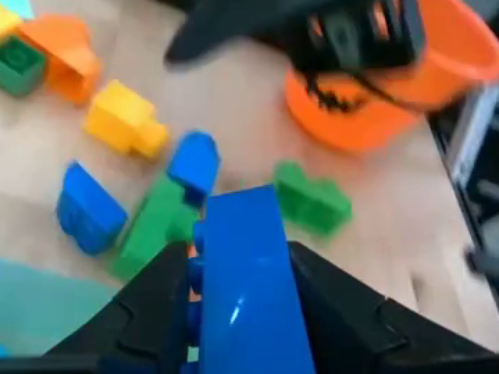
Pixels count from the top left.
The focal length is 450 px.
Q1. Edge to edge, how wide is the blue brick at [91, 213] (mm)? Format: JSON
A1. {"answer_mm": 42}

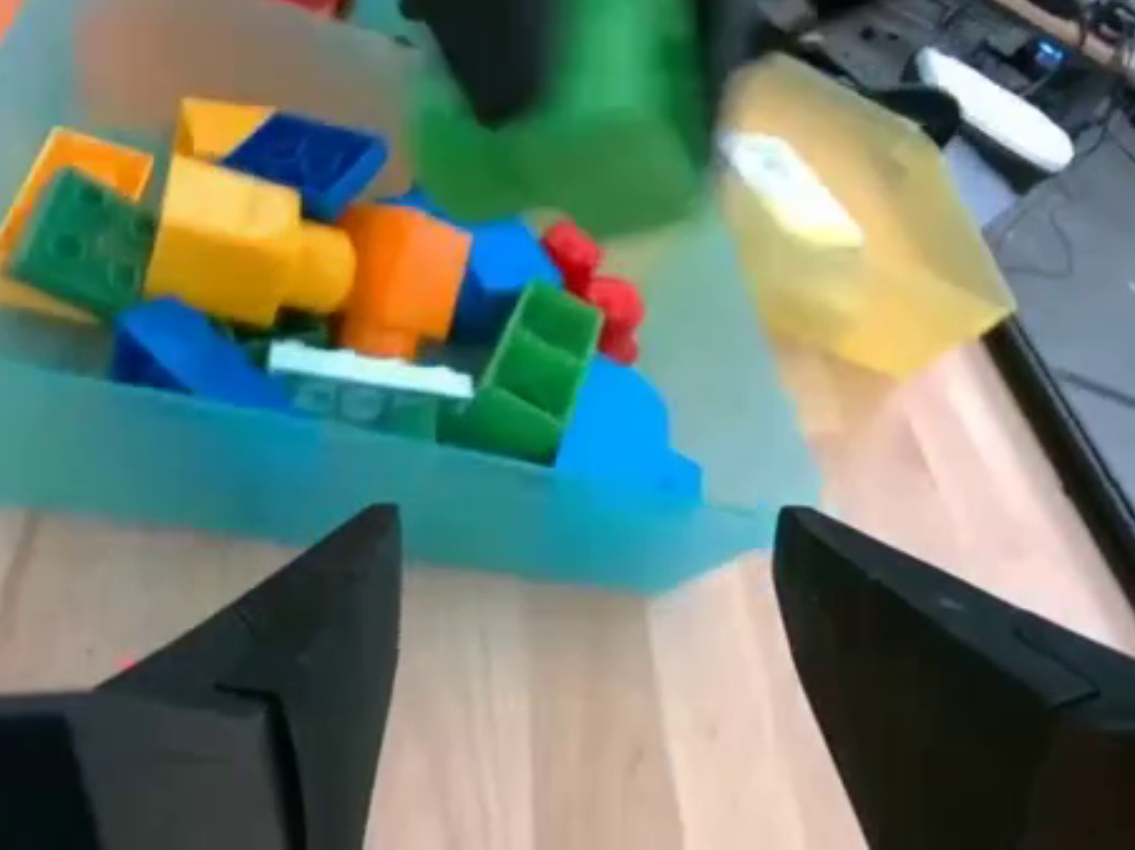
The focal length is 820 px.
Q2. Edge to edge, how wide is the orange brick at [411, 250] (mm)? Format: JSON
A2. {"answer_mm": 33}

